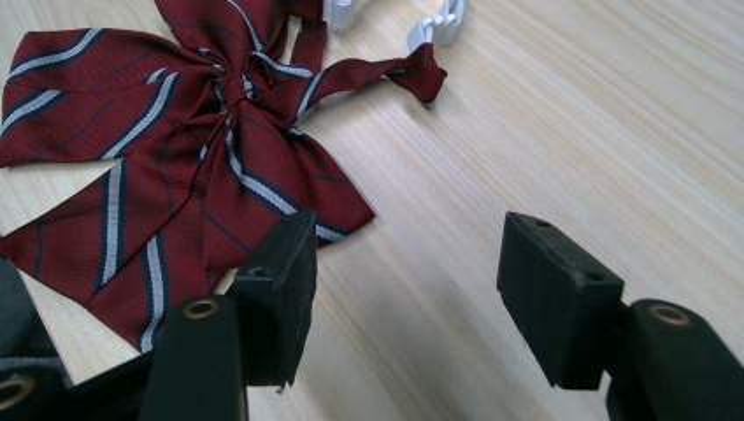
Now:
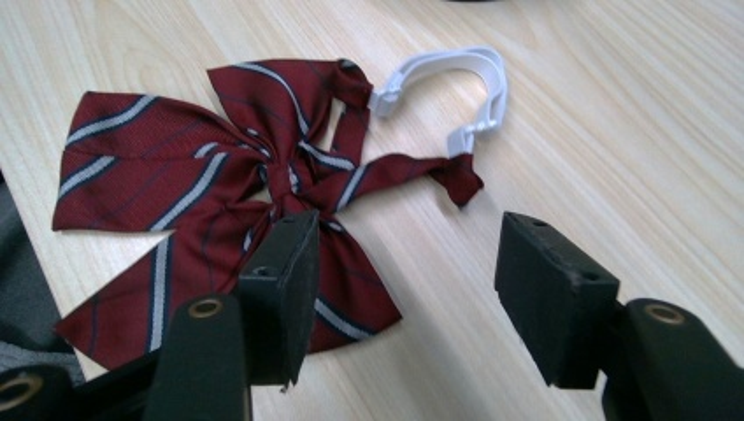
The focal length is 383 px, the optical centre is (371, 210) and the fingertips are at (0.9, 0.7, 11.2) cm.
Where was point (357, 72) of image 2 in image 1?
out of view
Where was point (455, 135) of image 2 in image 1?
[413, 32]
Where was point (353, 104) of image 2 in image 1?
[308, 18]
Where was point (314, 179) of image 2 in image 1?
[270, 86]
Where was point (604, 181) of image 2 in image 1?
[575, 72]
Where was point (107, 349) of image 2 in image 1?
[55, 271]
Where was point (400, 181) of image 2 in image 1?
[360, 84]
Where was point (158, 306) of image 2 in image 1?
[112, 226]
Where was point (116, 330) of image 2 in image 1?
[65, 252]
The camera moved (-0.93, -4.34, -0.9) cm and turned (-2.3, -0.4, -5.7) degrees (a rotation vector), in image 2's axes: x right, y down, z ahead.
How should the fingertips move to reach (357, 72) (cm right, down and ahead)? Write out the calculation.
Same point in image 1: out of view, so can't triangulate
Depth by eye: about 16.4 cm
Right of the camera = (x - centre x) * depth / focal length = (357 - 371) * 16.4 / 383 = -0.6 cm
Down from the camera = (y - centre y) * depth / focal length = (72 - 210) * 16.4 / 383 = -5.9 cm
Offset = (right, down, depth) - fingertips = (-0.6, -5.9, 16.4) - (0.9, 0.7, 11.2) = (-1.5, -6.6, 5.2) cm
Between the fingers? no
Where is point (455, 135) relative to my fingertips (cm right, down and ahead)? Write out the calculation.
Same point in image 1: (413, 32)
Lens distortion: small
With the camera's turn undone = (413, 32) rotated by (2.3, 0.4, 5.7) degrees = (435, 18)
Shift in y = 18 - 135 = -117 px
Pixels from centre = 18 - 210 = -192 px
Depth = (focal length * move down - pixels from centre * move ahead) / shift = (383 * (-4.34) - (-192) * (-0.9)) / (-117) = (-1662.22 - 172.8) / (-117) = -1835.02 / (-117) = 15.7 cm
Right of the camera = (x - centre x) * depth / focal length = (455 - 371) * 15.7 / 383 = 3.4 cm
Down from the camera = (y - centre y) * depth / focal length = (135 - 210) * 15.7 / 383 = -3.1 cm
Offset = (right, down, depth) - fingertips = (3.4, -3.1, 15.7) - (0.9, 0.7, 11.2) = (2.5, -3.8, 4.5) cm
Between the fingers? no
